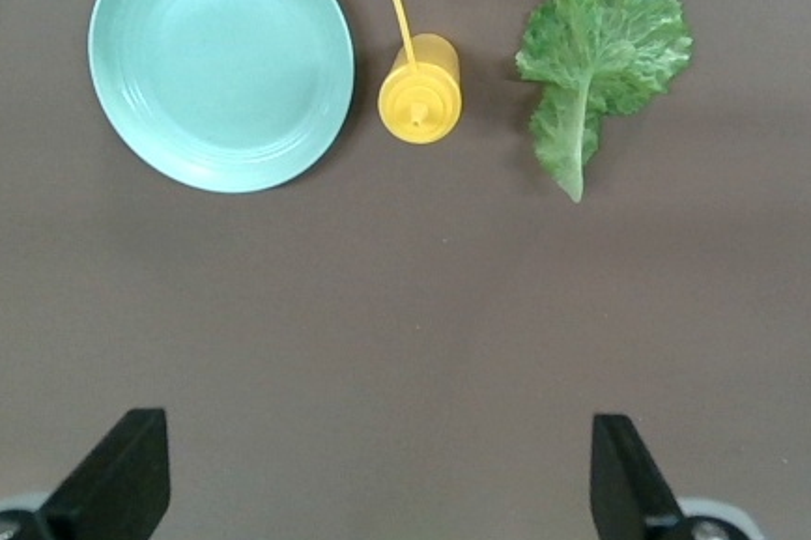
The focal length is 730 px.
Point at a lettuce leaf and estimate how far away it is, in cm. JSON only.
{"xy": [606, 43], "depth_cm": 52.2}
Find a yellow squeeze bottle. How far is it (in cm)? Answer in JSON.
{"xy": [419, 90], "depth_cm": 40.5}
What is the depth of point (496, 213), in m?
0.582
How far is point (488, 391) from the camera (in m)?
0.628
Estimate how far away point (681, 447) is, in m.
0.635
